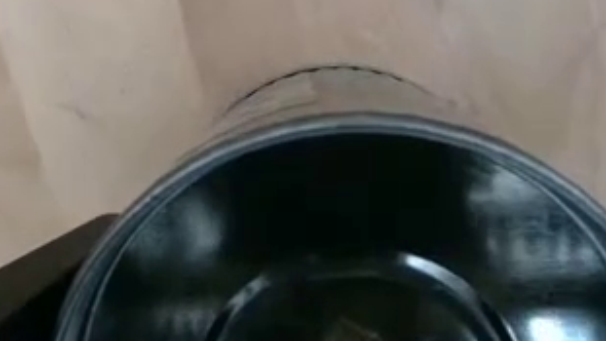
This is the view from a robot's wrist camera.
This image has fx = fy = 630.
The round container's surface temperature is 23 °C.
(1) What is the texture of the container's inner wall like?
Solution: Smooth and glossy.
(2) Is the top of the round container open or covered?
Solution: The top of the container is open.
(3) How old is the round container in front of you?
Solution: I can't tell from the photo.
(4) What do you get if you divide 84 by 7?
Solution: 12
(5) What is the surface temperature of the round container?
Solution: Its surface temperature is 23 °C.
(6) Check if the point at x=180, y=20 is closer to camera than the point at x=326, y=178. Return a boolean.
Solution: False
